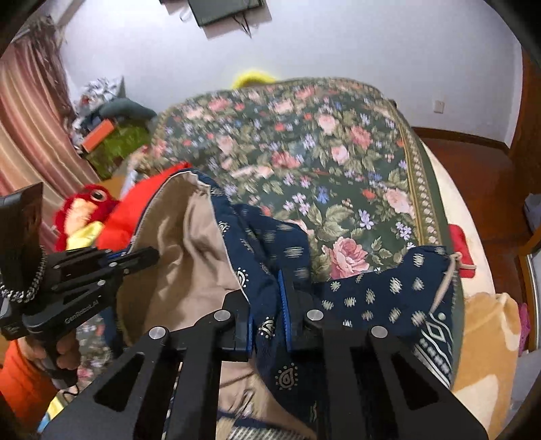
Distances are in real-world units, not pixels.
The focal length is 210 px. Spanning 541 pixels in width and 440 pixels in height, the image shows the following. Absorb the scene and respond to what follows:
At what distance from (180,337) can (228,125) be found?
20.58 inches

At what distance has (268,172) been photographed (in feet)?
1.004

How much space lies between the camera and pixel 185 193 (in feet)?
0.680

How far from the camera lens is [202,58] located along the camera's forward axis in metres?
0.985

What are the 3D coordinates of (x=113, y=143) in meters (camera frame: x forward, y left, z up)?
(1.152, 1.107, 0.589)

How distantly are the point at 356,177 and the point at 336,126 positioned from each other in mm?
121

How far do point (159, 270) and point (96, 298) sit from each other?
90 mm

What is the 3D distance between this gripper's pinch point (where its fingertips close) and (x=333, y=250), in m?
0.123

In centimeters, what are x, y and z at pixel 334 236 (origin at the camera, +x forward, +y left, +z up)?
(23.3, -8.2, -1.4)

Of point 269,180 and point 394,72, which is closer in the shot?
point 269,180

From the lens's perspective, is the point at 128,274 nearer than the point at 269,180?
Yes

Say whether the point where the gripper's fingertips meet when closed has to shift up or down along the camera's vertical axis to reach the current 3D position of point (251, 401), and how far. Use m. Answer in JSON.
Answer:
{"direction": "down", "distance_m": 0.118}

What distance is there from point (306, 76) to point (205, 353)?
1366 millimetres

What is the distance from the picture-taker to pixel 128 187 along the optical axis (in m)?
0.527

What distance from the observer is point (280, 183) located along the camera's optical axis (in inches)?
11.02

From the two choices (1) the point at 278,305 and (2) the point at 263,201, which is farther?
(2) the point at 263,201

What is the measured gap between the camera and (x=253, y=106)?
51.7cm

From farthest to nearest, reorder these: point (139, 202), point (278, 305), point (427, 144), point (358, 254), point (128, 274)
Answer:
point (427, 144) → point (139, 202) → point (358, 254) → point (128, 274) → point (278, 305)

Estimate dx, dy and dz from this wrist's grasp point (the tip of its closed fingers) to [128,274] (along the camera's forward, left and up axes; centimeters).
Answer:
(2.6, 12.3, -0.9)

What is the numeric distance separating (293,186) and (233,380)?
240 mm

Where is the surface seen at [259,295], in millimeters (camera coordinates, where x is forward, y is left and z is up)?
(97, 2, -35)

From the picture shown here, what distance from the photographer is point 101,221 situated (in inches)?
20.85

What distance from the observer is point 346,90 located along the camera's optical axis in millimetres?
437

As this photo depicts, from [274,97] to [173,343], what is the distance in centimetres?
60.8

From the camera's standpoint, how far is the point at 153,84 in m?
1.142

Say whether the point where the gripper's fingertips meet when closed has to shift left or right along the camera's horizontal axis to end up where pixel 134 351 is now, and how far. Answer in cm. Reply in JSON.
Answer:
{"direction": "left", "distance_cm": 4.6}

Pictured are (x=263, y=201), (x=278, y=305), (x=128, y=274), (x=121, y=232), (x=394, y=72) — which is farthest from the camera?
(x=394, y=72)
